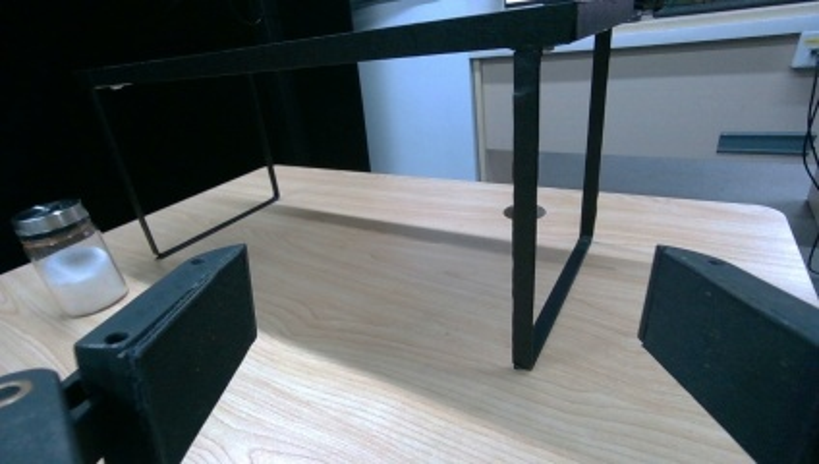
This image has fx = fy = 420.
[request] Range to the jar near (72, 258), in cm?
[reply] The jar near (72, 258) appears at a camera distance of 37.7 cm.
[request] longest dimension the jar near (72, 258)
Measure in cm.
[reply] End to end, the jar near (72, 258) spans about 10.7 cm.
